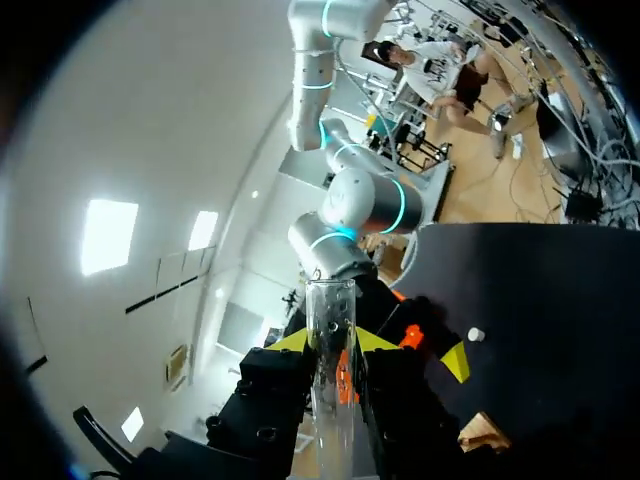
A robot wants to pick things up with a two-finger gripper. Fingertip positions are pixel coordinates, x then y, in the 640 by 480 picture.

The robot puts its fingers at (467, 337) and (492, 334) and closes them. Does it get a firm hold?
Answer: Yes

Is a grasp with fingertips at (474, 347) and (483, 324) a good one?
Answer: Yes

